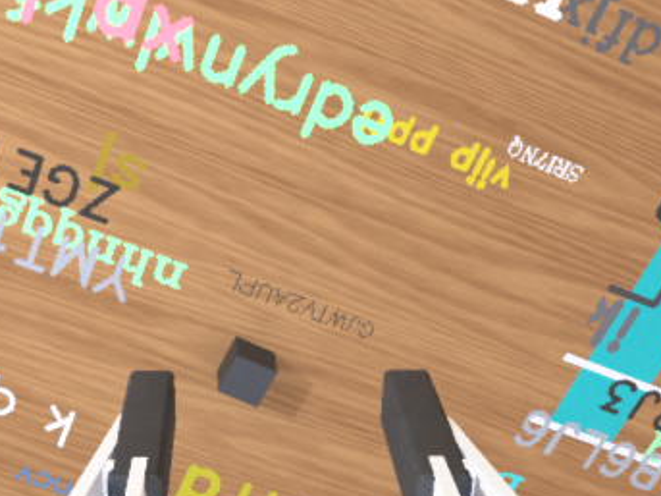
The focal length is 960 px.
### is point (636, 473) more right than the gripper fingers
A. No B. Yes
B

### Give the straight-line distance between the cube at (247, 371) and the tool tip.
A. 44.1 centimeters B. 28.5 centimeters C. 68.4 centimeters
B

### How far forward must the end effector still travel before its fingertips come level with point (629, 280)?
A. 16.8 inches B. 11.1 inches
B

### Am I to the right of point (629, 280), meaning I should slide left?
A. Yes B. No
B

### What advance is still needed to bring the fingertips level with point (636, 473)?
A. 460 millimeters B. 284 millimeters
B

